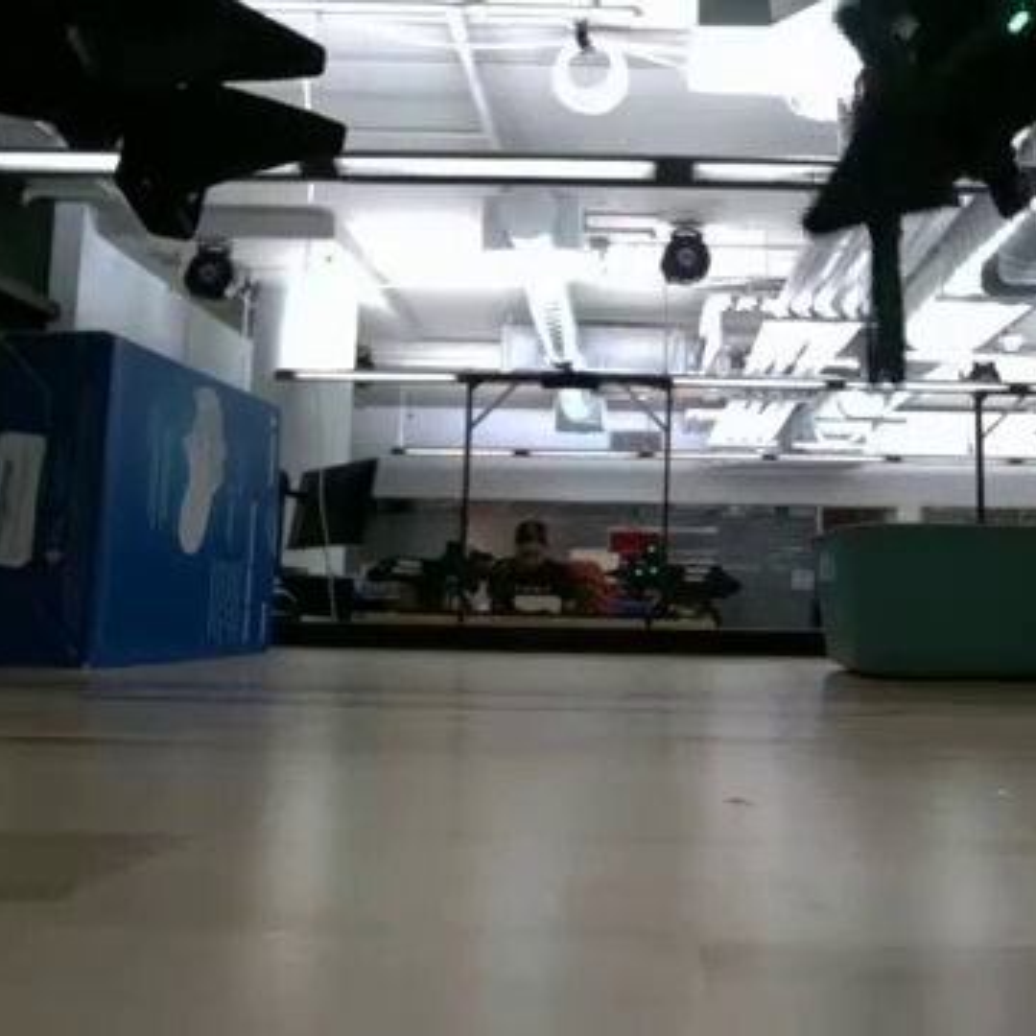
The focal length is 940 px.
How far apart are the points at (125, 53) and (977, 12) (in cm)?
36.2
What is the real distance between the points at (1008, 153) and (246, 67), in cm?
35.0
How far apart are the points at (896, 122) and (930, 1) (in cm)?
9.3
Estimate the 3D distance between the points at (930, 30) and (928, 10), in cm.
1.4
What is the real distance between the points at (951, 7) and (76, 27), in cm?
36.7
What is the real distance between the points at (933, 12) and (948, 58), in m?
0.03
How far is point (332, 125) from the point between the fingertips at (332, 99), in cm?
2.1
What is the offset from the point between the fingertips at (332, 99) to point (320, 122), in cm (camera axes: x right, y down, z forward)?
-1.1, 0.1, 2.0
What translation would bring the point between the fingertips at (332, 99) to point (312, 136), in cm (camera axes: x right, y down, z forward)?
-1.4, 0.8, 1.8
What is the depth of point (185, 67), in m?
0.34
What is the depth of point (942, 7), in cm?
43.9
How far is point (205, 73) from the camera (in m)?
0.34
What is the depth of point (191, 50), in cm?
33.8
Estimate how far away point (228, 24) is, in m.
0.35
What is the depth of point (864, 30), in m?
0.39
